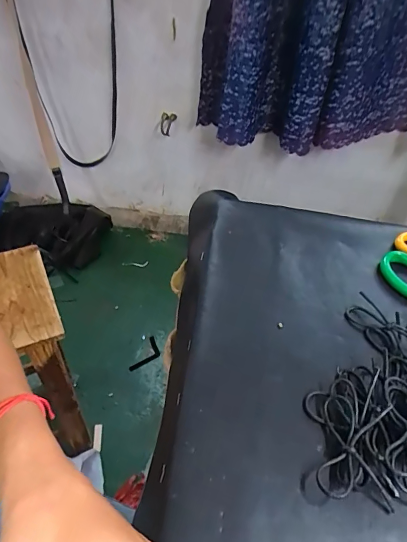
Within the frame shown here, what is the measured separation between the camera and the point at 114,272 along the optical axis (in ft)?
4.526

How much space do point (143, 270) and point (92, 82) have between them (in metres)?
0.619

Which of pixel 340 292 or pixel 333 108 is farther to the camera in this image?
pixel 333 108

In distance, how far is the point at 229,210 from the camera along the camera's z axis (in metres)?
0.456

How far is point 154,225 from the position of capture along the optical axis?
152.5cm

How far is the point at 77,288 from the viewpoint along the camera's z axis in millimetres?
1300

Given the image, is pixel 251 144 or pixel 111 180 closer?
pixel 251 144

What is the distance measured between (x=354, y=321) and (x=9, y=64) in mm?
1225

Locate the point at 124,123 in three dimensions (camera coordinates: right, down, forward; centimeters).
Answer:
(-25.7, -47.8, 126.1)

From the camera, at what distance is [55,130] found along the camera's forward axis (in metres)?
1.317

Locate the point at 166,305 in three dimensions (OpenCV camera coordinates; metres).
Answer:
(-0.118, 0.110, 1.243)

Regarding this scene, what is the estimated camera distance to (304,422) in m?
0.287

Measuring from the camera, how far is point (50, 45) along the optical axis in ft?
3.707

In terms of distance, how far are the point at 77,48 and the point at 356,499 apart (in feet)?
4.131

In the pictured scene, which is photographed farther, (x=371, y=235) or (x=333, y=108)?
(x=333, y=108)

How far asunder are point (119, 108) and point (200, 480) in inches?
47.67

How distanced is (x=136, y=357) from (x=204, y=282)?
81.1cm

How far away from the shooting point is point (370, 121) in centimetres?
107.7

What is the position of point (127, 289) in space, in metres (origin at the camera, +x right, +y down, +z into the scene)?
(-0.258, 0.064, 1.326)

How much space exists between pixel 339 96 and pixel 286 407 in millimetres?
945

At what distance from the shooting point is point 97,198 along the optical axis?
1.523 metres

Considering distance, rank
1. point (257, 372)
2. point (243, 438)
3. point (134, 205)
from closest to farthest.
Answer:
point (243, 438)
point (257, 372)
point (134, 205)

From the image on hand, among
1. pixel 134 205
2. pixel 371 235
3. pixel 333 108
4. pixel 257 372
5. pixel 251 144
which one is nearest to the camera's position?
pixel 257 372
